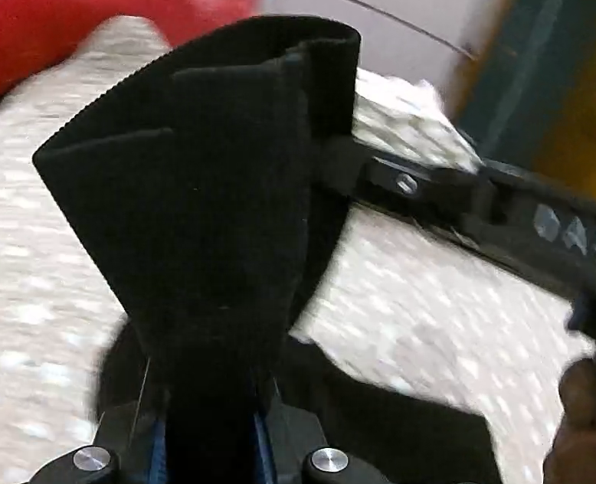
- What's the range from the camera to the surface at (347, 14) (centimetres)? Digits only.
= 198.0
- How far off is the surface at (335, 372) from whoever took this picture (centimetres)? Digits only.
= 27.8
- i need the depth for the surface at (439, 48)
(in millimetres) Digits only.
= 2041
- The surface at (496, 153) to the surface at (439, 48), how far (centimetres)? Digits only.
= 147.6
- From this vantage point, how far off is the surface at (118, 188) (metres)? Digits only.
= 0.072
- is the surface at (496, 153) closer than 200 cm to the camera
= No.
